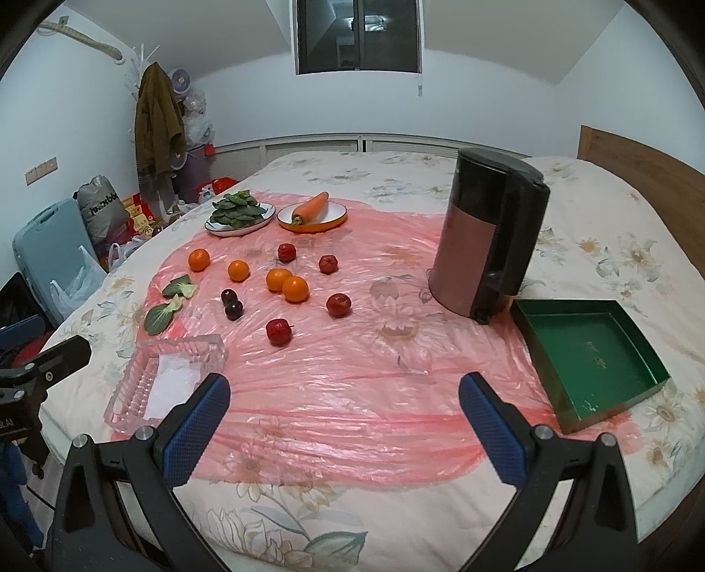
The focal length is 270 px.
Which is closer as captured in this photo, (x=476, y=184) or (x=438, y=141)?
(x=476, y=184)

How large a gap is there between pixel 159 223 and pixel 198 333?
1.457 m

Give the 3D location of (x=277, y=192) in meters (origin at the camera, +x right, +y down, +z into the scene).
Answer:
(-0.223, -0.340, 0.839)

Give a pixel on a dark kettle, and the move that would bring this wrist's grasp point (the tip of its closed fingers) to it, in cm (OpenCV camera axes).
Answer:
[489,237], offset (18.9, -11.2, 18.6)

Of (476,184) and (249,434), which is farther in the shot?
(476,184)

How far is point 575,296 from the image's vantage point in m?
0.391

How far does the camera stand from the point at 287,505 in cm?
17.0

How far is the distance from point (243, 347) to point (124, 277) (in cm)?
42.8

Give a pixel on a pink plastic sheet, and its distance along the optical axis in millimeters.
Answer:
[352,387], 272 millimeters

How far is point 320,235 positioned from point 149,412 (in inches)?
18.49

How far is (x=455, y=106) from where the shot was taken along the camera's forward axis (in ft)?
5.004

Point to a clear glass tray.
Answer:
(165,380)

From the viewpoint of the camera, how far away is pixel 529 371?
0.907ft

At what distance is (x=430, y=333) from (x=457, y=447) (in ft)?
0.543

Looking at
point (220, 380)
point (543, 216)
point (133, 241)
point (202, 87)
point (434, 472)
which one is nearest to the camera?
point (220, 380)

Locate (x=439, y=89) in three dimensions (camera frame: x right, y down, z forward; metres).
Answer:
(0.692, -1.500, 1.463)

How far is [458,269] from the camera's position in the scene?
14.69 inches

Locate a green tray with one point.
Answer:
(586, 352)

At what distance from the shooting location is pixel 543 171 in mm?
851

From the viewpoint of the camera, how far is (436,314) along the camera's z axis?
0.382m

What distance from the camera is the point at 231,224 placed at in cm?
62.7
